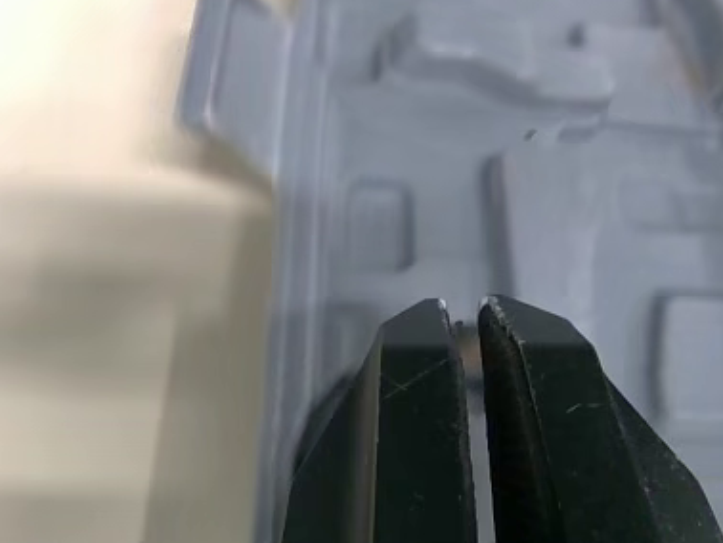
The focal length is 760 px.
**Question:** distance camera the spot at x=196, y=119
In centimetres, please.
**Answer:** 12.9 cm

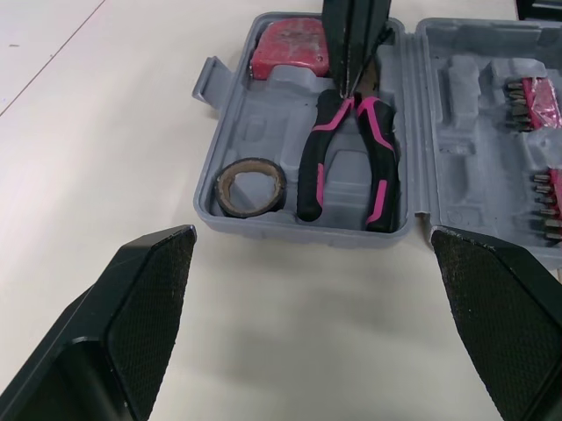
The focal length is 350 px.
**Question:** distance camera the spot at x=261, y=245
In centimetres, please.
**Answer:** 19.3 cm

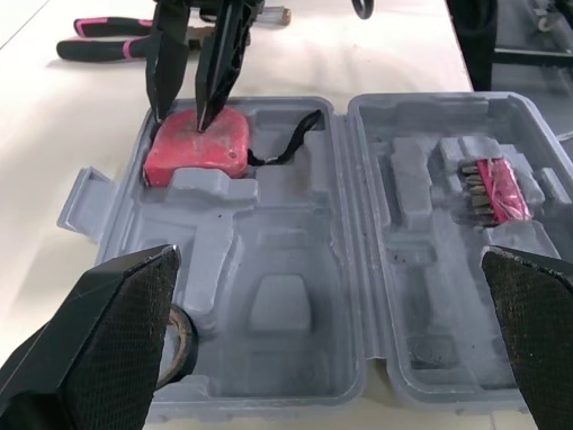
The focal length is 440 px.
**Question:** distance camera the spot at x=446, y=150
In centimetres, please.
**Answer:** 25.9 cm

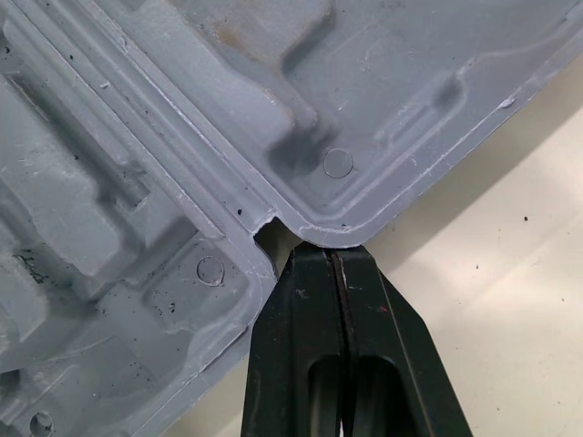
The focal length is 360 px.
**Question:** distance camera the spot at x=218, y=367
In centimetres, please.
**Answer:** 8.5 cm

